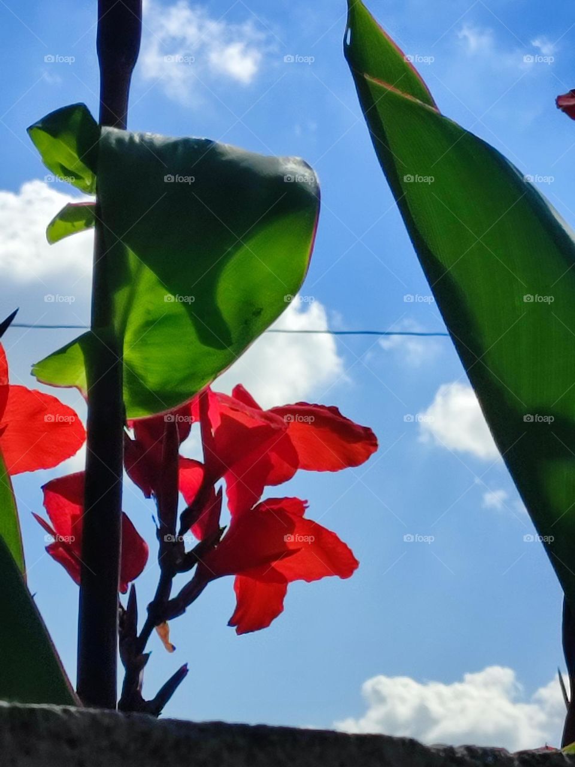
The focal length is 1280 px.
- nearer to lens (the large green leaf at (192,259) / the canna lily flower at (247,473)): The large green leaf.
- dist the red petal at (72,530) to the canna lily flower at (247,473): 10 cm.
- relative depth the surface at (251,595) wrt the surface at (235,338): 14 cm.
- the surface at (67,519) range from camera: 68 cm.
- the red petal at (72,530) range from camera: 67 cm.
